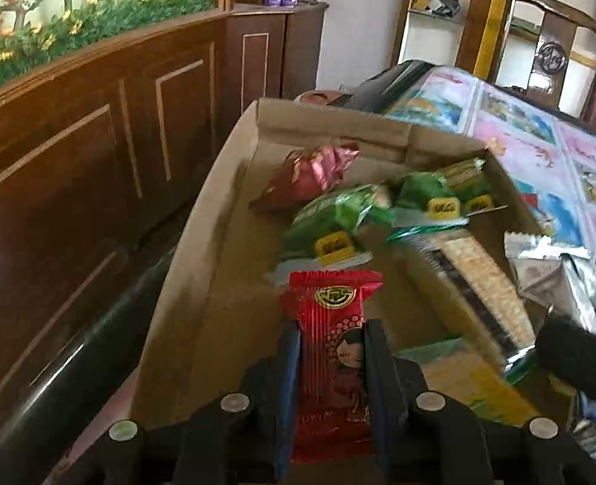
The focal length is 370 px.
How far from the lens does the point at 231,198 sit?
232 mm

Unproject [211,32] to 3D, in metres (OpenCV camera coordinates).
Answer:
(-0.303, -0.696, 1.075)

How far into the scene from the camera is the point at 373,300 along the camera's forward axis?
0.192m

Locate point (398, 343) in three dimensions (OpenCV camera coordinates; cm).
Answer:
(4.9, 5.0, 17.4)

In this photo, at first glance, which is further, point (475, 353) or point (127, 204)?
point (127, 204)

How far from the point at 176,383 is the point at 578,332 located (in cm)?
15.3

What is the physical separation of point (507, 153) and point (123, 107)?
35.54 inches

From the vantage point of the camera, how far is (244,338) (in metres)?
0.172

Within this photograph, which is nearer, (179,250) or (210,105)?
(179,250)

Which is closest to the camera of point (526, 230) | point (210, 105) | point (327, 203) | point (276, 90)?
point (327, 203)

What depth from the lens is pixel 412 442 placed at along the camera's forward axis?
0.069 m

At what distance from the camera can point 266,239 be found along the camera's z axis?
220 mm

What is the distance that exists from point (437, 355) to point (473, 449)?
0.307ft

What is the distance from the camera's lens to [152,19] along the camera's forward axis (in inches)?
33.90

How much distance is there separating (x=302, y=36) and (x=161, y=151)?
2.566 feet

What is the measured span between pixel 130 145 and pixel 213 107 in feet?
1.437

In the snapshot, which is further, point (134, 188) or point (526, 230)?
point (134, 188)

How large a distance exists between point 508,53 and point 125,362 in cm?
167.0

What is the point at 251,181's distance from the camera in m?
0.261

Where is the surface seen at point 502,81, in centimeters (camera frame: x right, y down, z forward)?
(87.2, -69.7, 131.4)

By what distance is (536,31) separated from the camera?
1110 mm

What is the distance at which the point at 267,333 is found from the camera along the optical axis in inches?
6.89

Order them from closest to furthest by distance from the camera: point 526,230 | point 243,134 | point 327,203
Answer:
point 327,203 → point 526,230 → point 243,134
